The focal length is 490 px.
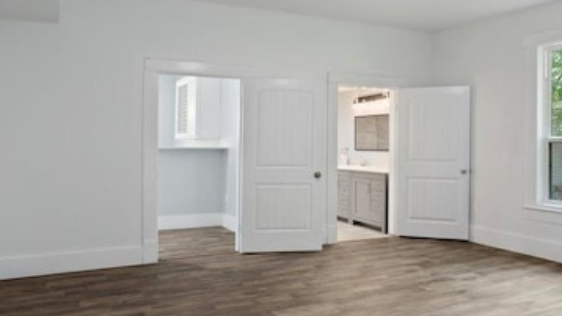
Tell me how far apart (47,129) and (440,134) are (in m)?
4.47

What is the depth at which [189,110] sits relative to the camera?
7093mm

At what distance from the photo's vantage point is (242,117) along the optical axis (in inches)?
215

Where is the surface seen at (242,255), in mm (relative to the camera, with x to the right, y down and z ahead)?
(-411, 1059, 5344)

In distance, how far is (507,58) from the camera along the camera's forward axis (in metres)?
5.52

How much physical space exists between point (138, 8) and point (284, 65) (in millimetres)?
1689

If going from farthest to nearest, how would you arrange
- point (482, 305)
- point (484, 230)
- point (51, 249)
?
point (484, 230)
point (51, 249)
point (482, 305)

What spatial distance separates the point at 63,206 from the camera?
4.71 meters

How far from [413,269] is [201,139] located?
3.61m

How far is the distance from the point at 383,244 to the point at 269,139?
1908 mm

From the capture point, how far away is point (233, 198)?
269 inches

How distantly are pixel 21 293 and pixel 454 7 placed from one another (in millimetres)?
5012

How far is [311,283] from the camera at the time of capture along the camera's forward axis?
4.26 m

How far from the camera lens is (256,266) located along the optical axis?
4.88m

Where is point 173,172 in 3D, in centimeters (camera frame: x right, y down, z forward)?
(-152, 20, 700)

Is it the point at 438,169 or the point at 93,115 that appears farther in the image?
the point at 438,169

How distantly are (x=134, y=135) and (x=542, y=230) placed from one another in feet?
14.5

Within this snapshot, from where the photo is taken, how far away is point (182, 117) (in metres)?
7.28

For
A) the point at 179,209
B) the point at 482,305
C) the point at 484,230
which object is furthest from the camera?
the point at 179,209

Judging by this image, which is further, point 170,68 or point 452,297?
point 170,68

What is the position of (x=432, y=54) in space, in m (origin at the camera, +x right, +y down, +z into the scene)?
(2.09, -1.43, 6.55)

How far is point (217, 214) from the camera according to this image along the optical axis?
23.7ft

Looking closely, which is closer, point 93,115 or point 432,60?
point 93,115
